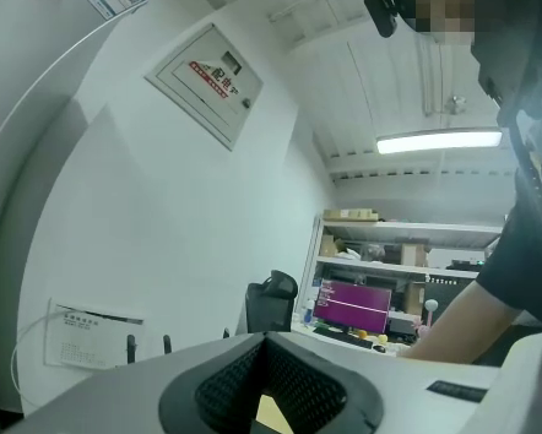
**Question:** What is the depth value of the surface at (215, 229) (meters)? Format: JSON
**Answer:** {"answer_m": 0.78}

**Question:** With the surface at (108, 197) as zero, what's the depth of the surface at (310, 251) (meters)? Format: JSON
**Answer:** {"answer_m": 1.59}

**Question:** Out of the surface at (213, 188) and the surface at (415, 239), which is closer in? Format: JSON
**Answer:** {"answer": "surface at (213, 188)"}

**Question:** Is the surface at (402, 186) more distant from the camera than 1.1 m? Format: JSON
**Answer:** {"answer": true}

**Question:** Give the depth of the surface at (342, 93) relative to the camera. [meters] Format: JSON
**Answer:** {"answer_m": 1.66}

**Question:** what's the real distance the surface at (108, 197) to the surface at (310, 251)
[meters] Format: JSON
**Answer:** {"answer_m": 1.90}

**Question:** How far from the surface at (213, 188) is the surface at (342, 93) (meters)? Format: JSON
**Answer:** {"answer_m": 1.73}

